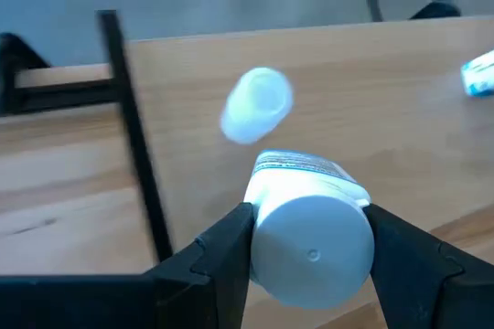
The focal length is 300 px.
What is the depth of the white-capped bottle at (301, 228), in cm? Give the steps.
Actual span ≈ 3.6 cm
Edge pixels: (252, 232), (369, 223)
Apparent span = √((369 − 252)² + (232 − 223)²) = 117 px
Depth = focal length × actual span / apparent span = 300 × 3.6 / 117 = 9.2 cm
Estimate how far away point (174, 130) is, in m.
0.20
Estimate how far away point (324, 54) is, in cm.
25.0
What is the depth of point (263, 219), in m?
0.09
